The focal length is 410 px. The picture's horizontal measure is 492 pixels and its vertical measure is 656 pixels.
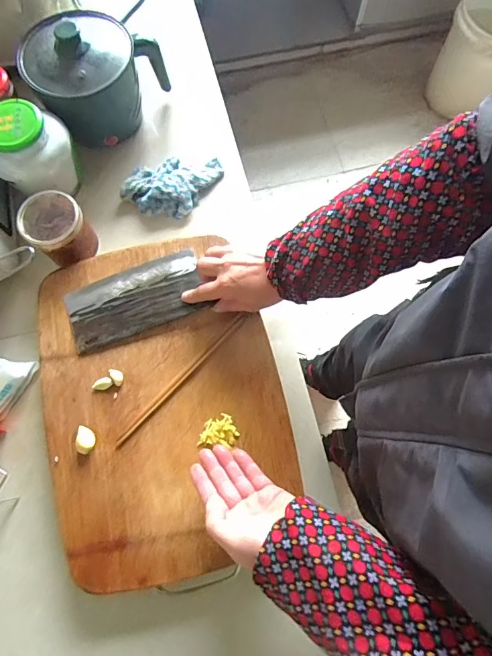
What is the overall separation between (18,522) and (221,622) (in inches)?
12.36

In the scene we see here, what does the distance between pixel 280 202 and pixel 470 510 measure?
1.47 meters

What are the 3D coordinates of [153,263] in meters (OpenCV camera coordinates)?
(-0.133, -0.093, 0.580)

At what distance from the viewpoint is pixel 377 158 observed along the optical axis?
1576mm

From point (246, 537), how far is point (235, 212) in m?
1.35

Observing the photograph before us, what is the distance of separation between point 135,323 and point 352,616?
1.318 ft

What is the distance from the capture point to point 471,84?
1527 millimetres

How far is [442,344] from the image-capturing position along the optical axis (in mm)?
280

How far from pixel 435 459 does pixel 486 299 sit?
4.85 inches

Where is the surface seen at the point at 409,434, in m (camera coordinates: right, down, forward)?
(0.132, 0.085, 0.333)

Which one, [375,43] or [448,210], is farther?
[375,43]

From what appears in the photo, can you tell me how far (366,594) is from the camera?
32.3 centimetres

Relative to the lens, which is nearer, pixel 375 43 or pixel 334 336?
pixel 334 336

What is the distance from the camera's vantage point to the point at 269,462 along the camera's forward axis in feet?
1.70

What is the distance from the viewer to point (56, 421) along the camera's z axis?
0.53m

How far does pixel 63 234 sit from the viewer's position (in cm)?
54.4

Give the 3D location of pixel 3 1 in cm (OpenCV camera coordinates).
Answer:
(-36.3, -48.8, 58.2)

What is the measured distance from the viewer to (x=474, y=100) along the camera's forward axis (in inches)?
62.18

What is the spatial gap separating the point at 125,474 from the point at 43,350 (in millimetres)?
202

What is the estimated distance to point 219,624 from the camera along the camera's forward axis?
0.59 metres

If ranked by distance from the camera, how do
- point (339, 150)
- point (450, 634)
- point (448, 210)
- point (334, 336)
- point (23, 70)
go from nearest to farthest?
1. point (450, 634)
2. point (448, 210)
3. point (23, 70)
4. point (334, 336)
5. point (339, 150)

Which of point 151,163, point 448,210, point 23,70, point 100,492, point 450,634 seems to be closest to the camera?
point 450,634

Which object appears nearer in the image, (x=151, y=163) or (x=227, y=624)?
(x=227, y=624)
